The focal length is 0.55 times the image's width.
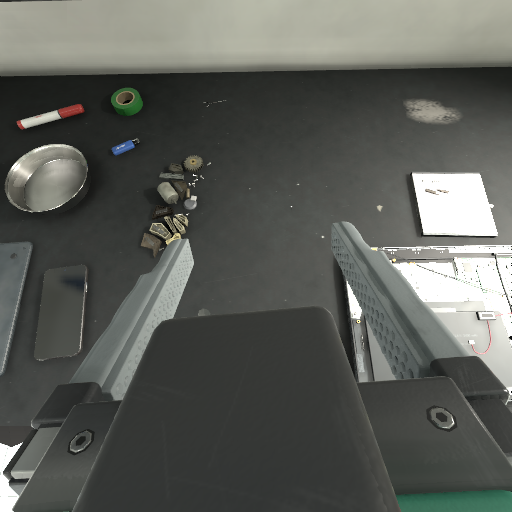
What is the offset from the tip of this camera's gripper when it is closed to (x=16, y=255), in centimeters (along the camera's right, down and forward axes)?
(-42.8, 0.6, 34.8)

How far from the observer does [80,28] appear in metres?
0.616

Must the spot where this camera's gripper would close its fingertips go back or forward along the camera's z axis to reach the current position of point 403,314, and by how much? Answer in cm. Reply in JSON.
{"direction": "back", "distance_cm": 7.8}

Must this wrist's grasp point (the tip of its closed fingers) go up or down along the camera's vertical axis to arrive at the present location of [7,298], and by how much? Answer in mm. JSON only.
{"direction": "down", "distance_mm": 78}

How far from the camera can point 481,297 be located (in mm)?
469

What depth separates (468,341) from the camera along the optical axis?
17.34 inches

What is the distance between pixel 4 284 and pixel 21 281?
1.10 inches

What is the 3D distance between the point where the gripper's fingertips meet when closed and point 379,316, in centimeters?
8.5

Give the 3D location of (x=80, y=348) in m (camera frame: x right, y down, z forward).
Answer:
(-0.276, 0.146, 0.459)

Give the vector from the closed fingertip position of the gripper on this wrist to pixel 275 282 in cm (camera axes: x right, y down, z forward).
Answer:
(3.1, 5.2, 32.9)

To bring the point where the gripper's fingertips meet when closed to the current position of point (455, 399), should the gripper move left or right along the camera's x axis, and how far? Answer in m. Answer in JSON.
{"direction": "right", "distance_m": 0.035}

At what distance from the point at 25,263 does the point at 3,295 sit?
6.1 cm

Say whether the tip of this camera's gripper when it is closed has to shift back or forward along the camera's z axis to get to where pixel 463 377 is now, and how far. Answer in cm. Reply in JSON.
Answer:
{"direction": "back", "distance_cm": 10.0}

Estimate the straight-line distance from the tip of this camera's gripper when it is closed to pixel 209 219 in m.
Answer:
0.391

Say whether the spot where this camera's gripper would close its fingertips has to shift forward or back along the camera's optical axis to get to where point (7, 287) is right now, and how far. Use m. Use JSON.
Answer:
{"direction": "forward", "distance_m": 0.328}

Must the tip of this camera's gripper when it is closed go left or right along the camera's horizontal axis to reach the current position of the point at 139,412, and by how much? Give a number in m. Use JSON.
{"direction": "left", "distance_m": 0.017}

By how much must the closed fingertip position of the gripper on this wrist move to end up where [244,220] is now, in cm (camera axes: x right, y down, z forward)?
(-2.4, -5.9, 37.4)

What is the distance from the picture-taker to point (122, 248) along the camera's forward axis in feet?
1.729

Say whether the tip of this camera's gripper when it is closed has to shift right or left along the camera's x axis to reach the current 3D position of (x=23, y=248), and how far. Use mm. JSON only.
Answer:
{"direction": "left", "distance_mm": 420}

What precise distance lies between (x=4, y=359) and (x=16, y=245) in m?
0.197
